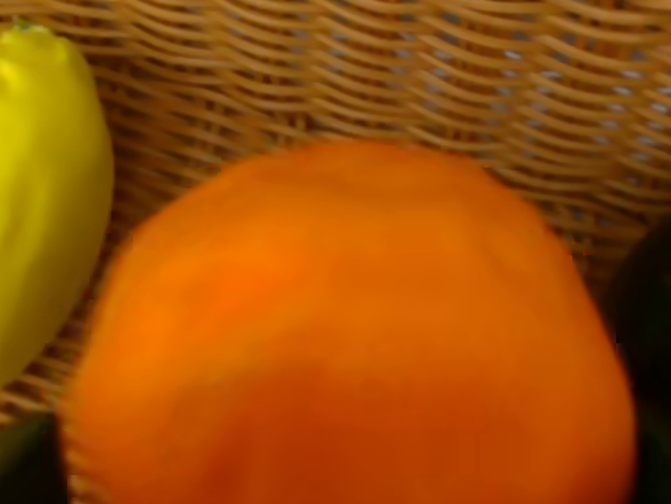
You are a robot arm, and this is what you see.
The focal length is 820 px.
(1) Camera-to-surface at [13, 408] range? Use millimeters. Leave out the unit.
Solution: 220
(2) How far off is the surface at [15, 474] from whoever took this picture? Use millimeters. Leave out the unit.
Solution: 100
(3) So how far away from us is the surface at [656, 442] in this picture? Use millimeters. Leave out the unit.
Solution: 104
(4) I'd like the distance from the camera to the surface at [668, 473]. Use millimeters. Leave out the unit.
Solution: 101
(5) Give the depth of the surface at [55, 457] relative to the camera. Use millimeters. Leave out the unit.
Solution: 114
